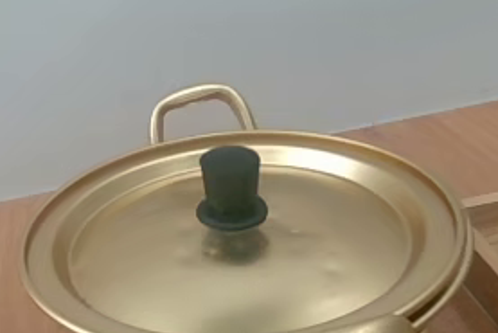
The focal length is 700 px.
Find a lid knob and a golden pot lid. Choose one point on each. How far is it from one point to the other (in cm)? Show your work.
Lid knob: at (231, 170), depth ≈ 26.3 cm
Golden pot lid: at (335, 233), depth ≈ 26.6 cm
Difference in the image plane ≈ 4.6 cm
Depth difference = 26.6 − 26.3 = 0.3 cm
Total distance = √(difference in the image plane² + depth difference²) = √(4.6² + 0.3²) = 4.6 cm
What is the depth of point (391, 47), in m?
0.464
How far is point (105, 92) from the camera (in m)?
0.451
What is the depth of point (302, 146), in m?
0.329
